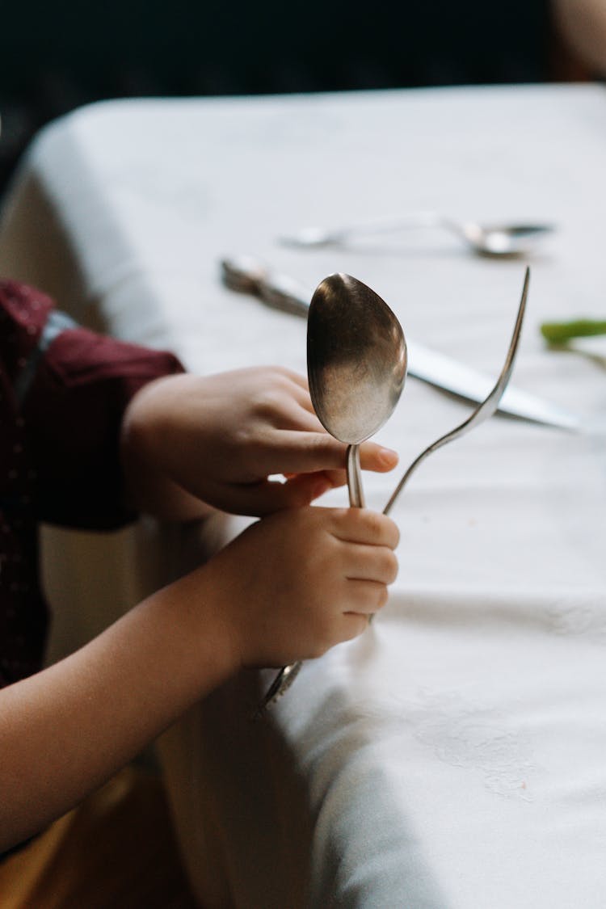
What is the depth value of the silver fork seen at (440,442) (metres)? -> 0.590 metres from the camera.
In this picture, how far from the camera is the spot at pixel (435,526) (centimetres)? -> Close to 64.8 centimetres.
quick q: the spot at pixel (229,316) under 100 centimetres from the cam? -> yes
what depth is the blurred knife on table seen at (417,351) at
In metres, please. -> Around 0.773 metres.
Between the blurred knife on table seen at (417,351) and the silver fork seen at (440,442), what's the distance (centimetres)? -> Approximately 18.8 centimetres.
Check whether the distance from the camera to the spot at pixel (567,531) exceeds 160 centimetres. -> no
